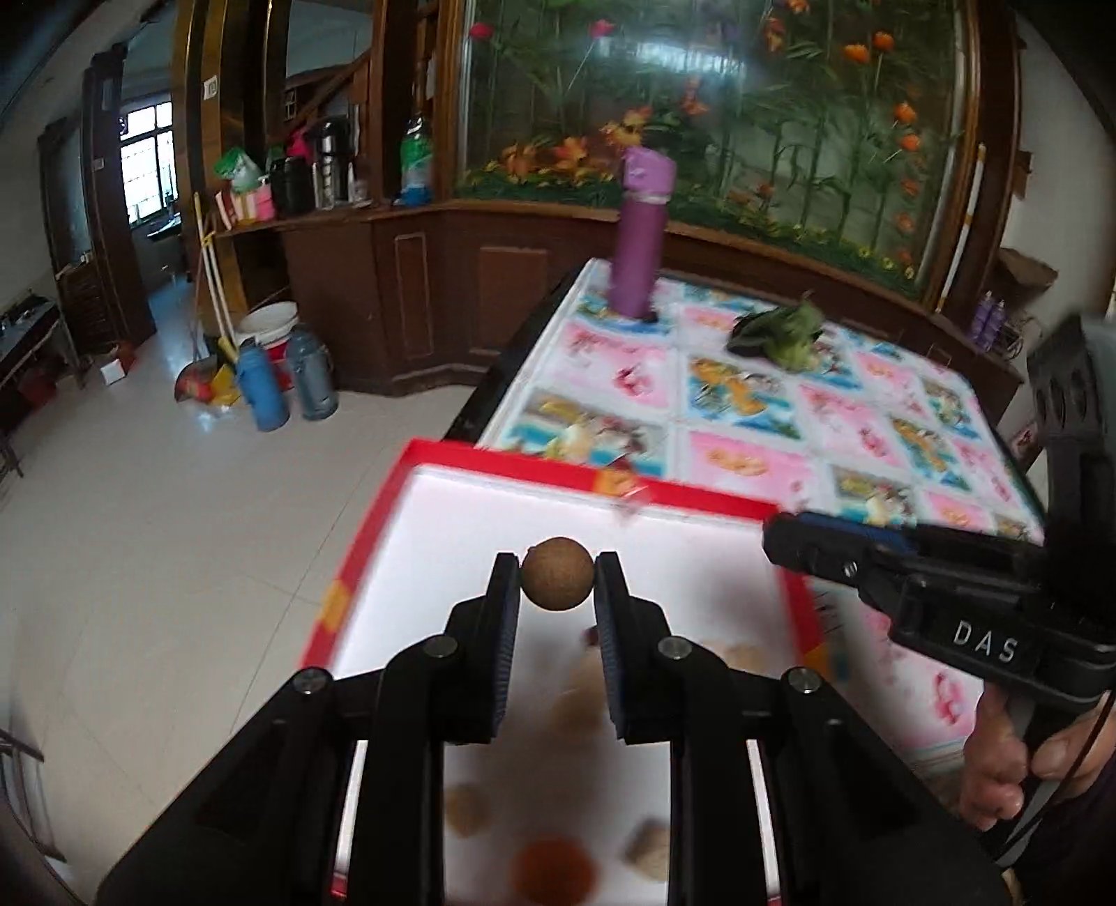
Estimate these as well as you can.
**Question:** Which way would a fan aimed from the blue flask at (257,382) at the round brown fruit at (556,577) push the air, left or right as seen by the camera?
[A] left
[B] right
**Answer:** [B]

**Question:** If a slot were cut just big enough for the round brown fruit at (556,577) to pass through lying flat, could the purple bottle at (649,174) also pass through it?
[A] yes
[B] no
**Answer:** [B]

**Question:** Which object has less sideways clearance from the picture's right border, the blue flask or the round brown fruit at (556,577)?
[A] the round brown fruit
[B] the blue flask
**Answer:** [A]

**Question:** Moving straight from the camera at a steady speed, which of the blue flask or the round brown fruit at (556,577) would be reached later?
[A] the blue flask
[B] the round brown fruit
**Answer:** [A]

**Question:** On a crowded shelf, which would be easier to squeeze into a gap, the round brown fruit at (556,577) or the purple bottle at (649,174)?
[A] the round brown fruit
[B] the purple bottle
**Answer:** [A]

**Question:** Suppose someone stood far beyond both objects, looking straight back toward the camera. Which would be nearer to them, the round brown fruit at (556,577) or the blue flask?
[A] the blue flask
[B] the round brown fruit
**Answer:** [A]

